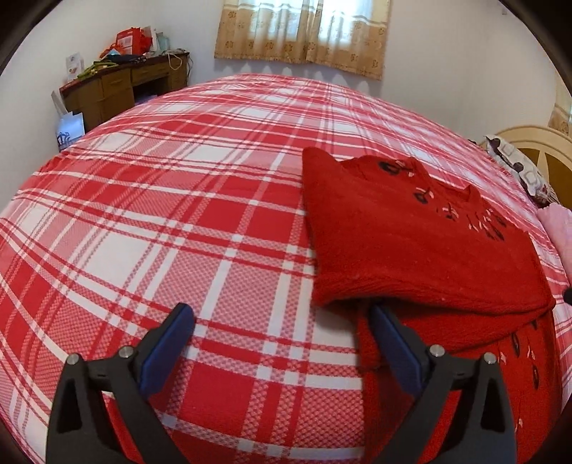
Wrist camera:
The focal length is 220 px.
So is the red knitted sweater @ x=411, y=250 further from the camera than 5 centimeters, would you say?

yes

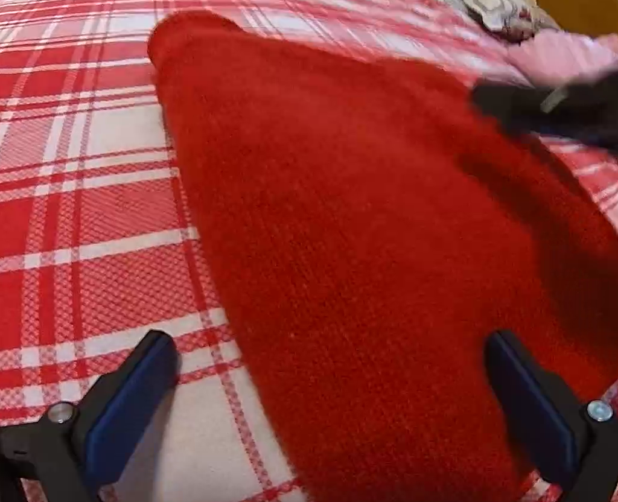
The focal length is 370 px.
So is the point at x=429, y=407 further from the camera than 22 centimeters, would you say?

no

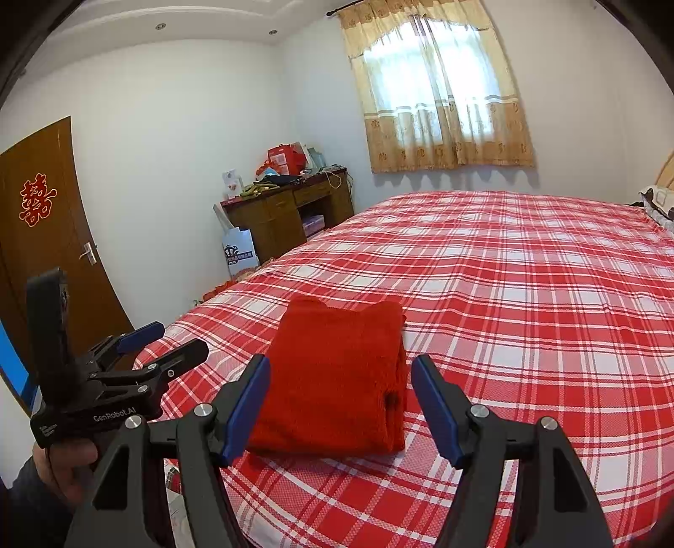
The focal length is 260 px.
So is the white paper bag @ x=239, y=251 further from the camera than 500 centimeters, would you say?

no

